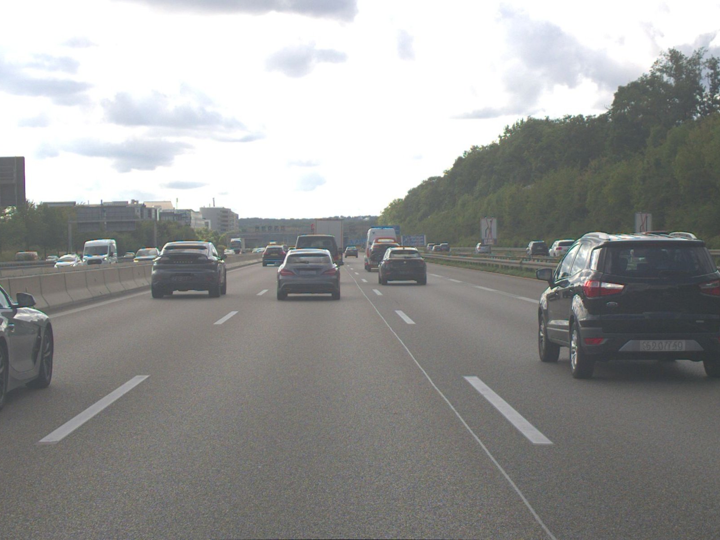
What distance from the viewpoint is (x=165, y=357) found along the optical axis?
20652 millimetres

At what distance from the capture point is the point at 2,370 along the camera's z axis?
16.2 m

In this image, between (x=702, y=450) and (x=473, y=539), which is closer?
(x=473, y=539)

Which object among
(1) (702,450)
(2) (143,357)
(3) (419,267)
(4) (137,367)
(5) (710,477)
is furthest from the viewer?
(3) (419,267)

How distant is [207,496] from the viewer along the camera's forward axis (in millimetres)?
9347

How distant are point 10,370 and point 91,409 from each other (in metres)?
0.84

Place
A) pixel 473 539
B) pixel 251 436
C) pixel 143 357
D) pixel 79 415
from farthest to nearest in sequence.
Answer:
pixel 143 357 → pixel 79 415 → pixel 251 436 → pixel 473 539

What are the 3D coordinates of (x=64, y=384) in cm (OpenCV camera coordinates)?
(-319, 123, 1657)

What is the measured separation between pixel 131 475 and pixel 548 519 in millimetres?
3002

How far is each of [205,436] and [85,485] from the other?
2.46 meters

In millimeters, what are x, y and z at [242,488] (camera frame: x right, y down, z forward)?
(-730, 1343, 9555)

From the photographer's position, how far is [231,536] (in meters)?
8.10

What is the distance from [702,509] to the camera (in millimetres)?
8830

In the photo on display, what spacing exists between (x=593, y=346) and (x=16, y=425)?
7.05m

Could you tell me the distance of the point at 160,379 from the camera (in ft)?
56.6

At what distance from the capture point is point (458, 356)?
67.8 ft

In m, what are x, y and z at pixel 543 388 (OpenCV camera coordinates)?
(1.91, 1.22, 16.08)

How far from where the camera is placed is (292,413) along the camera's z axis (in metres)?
13.8

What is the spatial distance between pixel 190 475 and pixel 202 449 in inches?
58.6

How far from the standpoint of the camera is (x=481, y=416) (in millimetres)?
13551

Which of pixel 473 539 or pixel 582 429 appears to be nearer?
pixel 473 539

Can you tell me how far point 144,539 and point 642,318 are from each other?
8679mm

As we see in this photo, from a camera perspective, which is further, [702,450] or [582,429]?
[582,429]
